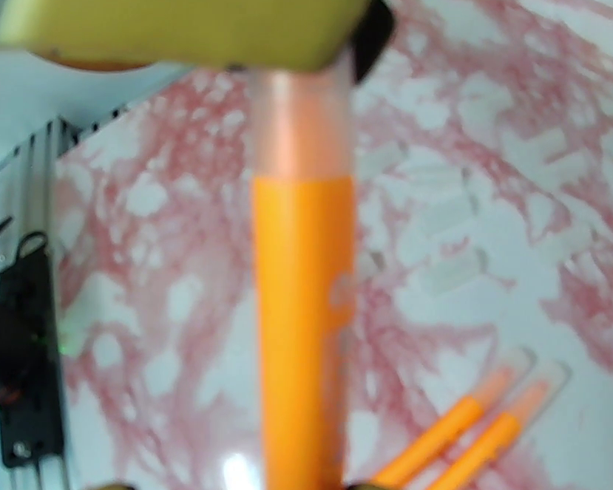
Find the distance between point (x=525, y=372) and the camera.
Looks like 23.6 centimetres.
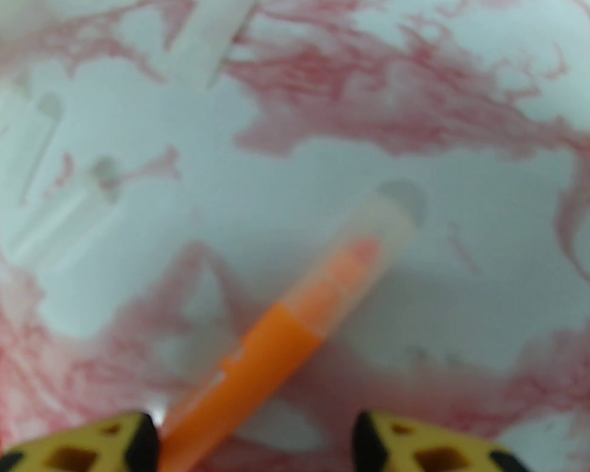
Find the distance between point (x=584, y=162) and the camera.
Looks like 10.0 centimetres.
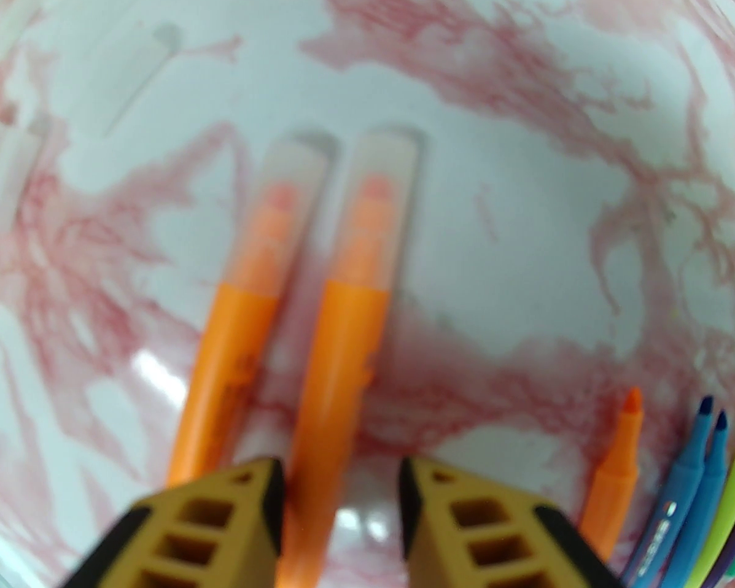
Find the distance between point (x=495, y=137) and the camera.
Looks like 10.1 centimetres.
